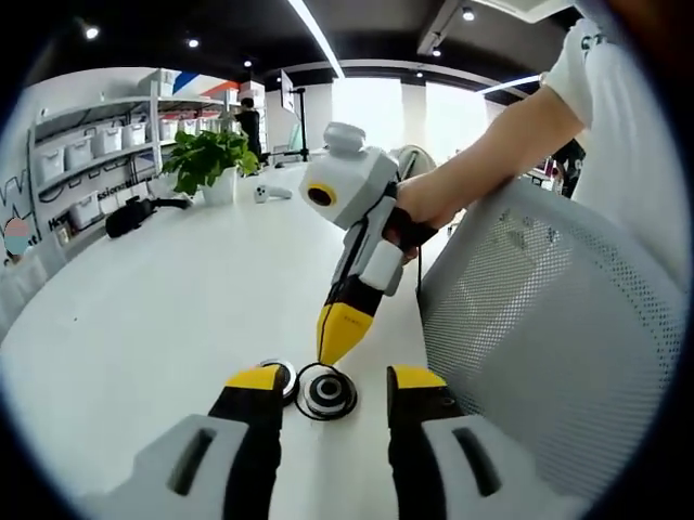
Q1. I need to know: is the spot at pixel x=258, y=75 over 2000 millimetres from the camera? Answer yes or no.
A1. Yes

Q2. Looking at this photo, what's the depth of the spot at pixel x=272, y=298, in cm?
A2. 29.0 centimetres

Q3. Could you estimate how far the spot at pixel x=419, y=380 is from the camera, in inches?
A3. 3.4 inches

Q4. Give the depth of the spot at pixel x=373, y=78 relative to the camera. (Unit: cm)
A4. 415.1 centimetres

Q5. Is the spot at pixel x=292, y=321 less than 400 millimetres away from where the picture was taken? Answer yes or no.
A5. Yes

